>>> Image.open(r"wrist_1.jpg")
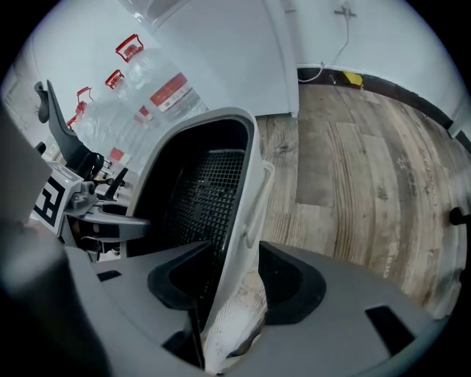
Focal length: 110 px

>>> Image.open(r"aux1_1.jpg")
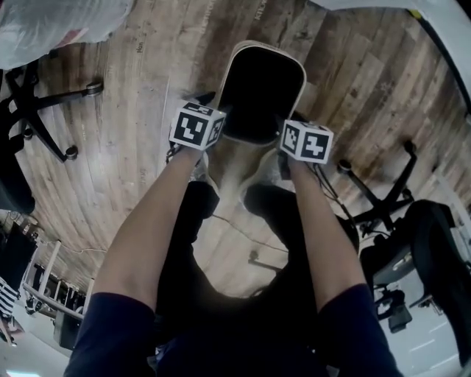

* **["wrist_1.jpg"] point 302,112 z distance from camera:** 28.3 cm.
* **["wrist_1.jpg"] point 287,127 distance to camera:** 28.6 cm.
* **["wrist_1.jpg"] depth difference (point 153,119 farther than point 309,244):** 26.6 cm.
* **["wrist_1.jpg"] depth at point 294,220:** 20.3 cm.
